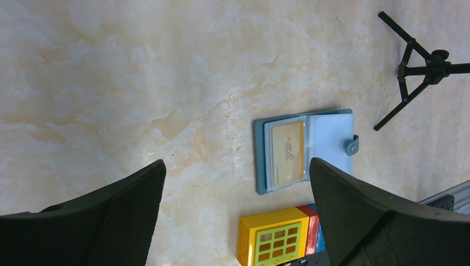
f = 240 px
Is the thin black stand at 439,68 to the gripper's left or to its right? right
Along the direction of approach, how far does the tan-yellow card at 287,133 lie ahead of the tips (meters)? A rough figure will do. 0.13 m
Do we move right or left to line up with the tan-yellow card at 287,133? right
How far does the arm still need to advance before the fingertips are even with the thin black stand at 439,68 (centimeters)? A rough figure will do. 22 cm
